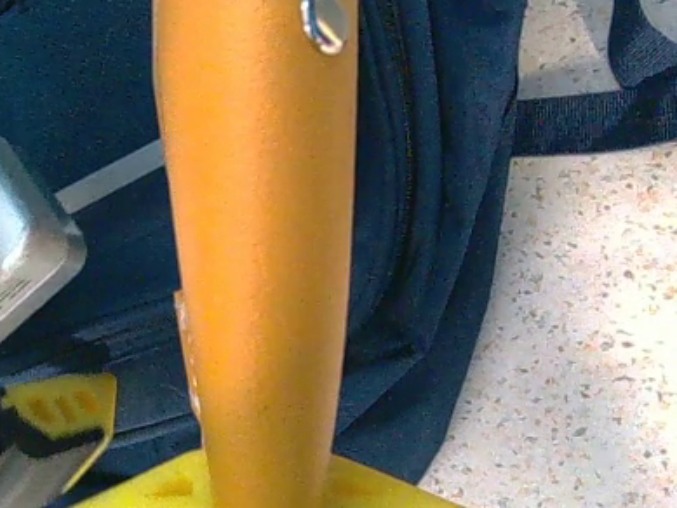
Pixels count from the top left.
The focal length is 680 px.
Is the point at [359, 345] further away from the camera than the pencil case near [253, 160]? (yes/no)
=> yes
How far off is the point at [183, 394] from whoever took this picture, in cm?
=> 23.7 cm
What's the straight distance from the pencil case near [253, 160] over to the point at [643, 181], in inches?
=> 9.1 in
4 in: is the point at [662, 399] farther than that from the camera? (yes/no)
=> yes
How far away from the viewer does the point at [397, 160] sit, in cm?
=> 22.2 cm
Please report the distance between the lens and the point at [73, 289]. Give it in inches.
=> 9.5 in
